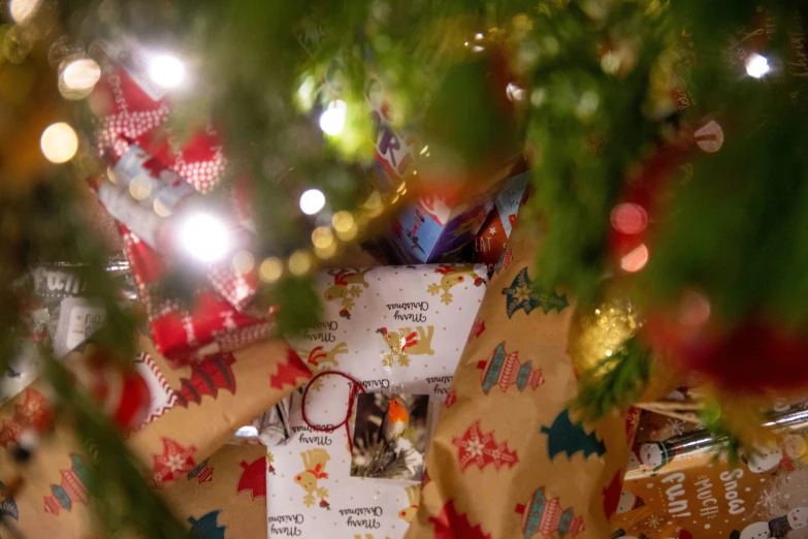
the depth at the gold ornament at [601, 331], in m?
0.481
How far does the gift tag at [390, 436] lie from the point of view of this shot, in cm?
59.7
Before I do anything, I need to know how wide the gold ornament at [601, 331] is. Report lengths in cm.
5.2
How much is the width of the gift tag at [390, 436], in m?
0.059
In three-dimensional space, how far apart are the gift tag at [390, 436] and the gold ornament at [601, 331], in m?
0.202
